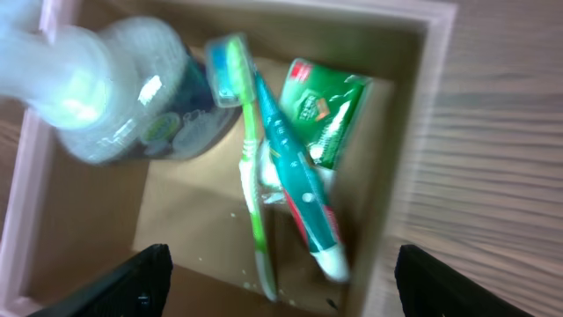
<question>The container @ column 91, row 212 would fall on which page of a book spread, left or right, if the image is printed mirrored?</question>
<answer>right</answer>
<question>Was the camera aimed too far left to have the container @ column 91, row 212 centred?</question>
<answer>no</answer>
